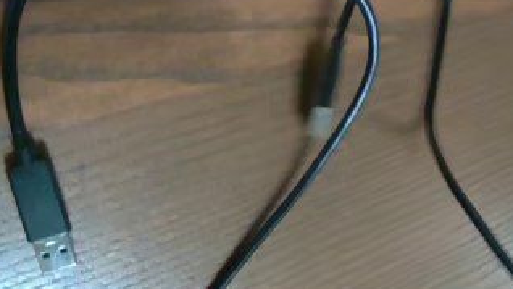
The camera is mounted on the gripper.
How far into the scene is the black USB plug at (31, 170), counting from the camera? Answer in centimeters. 18.3
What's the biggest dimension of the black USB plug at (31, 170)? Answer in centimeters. 4.5
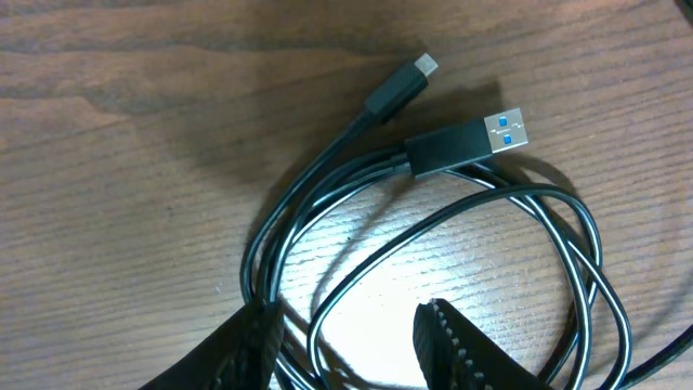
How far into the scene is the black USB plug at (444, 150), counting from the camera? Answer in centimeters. 11.7
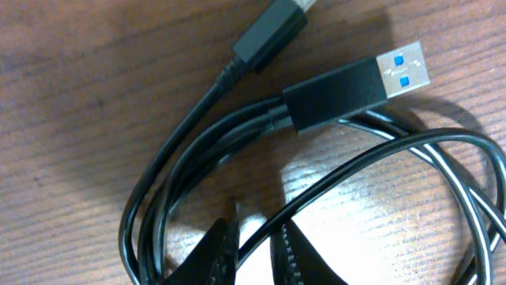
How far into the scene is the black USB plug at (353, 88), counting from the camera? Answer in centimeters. 7.4
